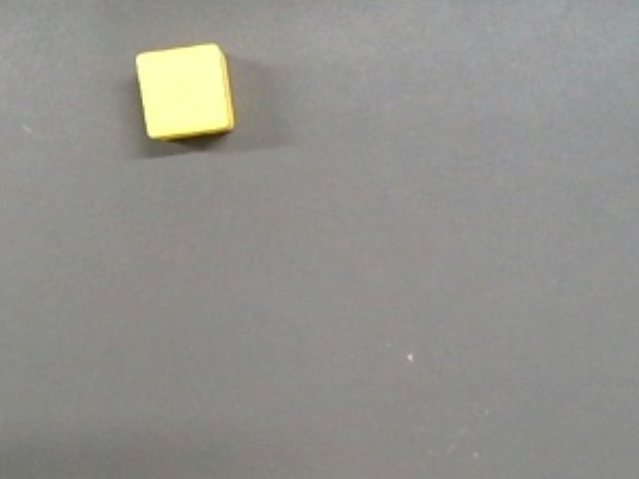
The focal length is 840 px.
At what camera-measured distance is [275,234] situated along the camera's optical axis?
1.869 feet

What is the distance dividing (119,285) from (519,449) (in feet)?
0.99

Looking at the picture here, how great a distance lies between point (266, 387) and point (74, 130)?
0.712 ft

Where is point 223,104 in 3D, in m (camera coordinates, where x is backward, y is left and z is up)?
(-0.513, 0.058, 0.080)

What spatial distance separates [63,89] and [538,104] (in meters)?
0.31

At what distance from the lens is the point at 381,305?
22.65 inches

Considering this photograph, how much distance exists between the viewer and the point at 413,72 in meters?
0.56

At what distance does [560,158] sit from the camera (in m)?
0.57

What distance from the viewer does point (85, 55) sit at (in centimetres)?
55.8

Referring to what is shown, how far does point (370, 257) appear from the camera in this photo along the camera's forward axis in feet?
1.88

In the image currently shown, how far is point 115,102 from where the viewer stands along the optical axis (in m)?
0.56

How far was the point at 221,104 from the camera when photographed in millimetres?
513

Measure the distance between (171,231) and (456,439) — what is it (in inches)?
9.66

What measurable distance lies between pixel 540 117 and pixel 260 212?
0.634ft

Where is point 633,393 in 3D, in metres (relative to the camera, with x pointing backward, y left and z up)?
(-0.584, -0.217, -0.108)

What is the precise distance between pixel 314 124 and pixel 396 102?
0.06 metres

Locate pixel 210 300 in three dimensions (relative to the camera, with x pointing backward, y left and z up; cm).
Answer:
(-57.2, 7.5, -4.3)

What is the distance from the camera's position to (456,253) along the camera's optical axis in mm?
574
